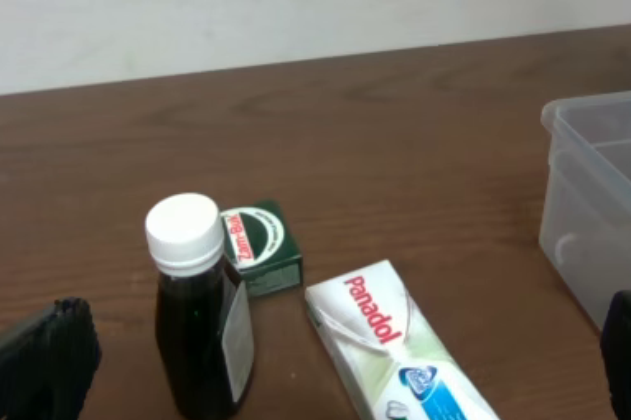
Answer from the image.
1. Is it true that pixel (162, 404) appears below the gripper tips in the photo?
yes
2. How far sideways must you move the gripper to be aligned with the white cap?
left 0.058 m
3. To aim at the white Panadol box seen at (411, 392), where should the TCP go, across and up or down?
right 0.032 m, down 0.130 m
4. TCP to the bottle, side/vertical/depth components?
left 0.054 m, down 0.097 m, forward 0.091 m
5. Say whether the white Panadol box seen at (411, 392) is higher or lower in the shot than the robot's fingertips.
lower
